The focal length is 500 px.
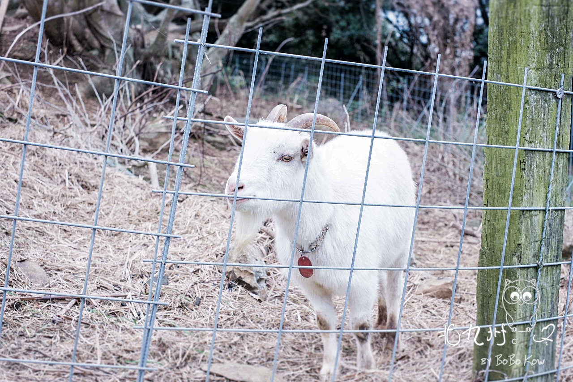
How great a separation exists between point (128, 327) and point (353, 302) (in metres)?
1.35

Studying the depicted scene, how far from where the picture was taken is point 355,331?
224 centimetres

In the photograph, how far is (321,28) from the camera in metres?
14.6

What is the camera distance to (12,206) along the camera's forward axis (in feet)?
13.0

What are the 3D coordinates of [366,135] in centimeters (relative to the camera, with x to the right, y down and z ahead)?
(34, -23, 209)

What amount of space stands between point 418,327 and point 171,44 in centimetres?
787

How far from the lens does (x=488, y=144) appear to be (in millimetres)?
2406

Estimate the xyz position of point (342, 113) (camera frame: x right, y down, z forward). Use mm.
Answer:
(1135, -1574, 10047)

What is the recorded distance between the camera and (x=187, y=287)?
363cm

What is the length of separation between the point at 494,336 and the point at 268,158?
59.5 inches

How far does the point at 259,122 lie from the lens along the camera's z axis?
9.35ft

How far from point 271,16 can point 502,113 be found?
882 cm

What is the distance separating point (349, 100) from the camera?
11875mm

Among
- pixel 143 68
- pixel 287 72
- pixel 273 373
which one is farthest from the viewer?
pixel 287 72

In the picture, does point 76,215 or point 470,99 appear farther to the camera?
point 470,99

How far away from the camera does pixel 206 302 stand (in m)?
3.55

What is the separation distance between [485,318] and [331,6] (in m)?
12.8

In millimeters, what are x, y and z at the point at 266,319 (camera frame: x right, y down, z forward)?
(-145, 911, 3539)

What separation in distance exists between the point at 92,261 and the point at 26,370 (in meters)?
1.42

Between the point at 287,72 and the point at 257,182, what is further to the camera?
the point at 287,72

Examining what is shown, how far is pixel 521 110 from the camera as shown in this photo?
2.37 meters

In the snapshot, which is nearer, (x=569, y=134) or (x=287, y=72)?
(x=569, y=134)

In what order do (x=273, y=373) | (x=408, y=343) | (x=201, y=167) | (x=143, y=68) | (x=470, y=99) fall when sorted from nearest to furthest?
(x=273, y=373), (x=408, y=343), (x=201, y=167), (x=143, y=68), (x=470, y=99)
